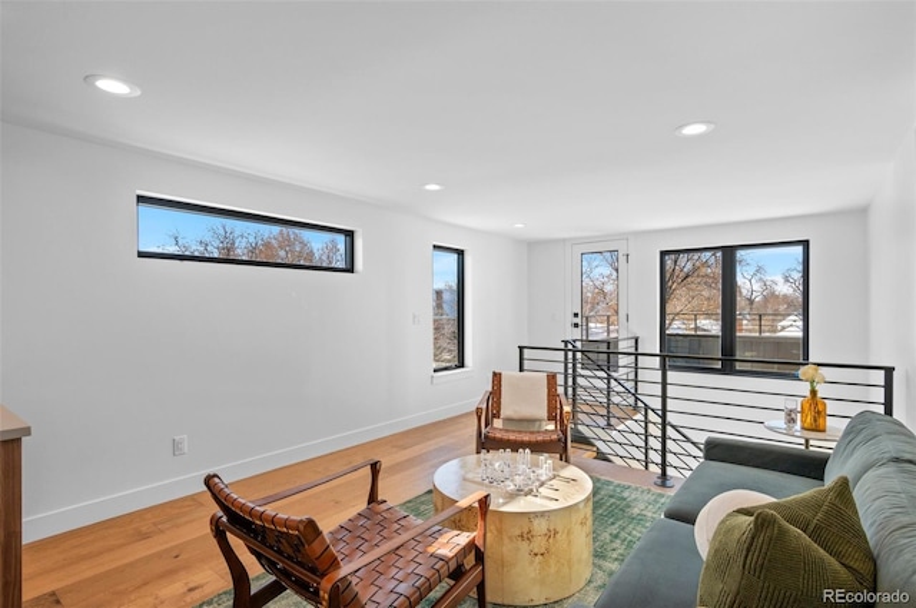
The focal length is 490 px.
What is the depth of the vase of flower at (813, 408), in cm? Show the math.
Endpoints: (814, 389), (814, 432)
Actual span ≈ 24.9 cm
Apparent span = 432 - 389 = 43 px
Distance from the camera = focal length · actual span / apparent span = 490 · 24.9 / 43 = 283.7 cm
